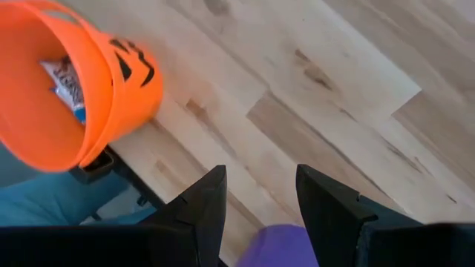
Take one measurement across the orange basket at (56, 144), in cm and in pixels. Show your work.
Real span ≈ 12.9 cm
Edges: (81, 18), (81, 166)
Span in pixels = 166 - 18 = 148 px
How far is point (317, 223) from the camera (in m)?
0.083
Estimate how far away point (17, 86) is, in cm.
25.0
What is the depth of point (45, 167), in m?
0.226
